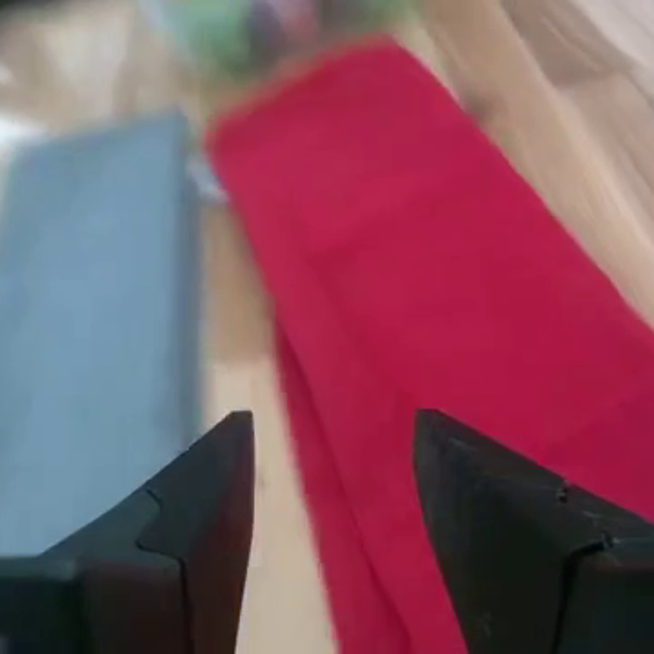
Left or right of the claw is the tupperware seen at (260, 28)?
Left, as far as I can tell.

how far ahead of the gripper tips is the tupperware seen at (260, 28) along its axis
Something like 269 mm.

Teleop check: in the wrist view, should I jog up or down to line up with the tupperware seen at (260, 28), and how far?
Approximately 98 mm up.

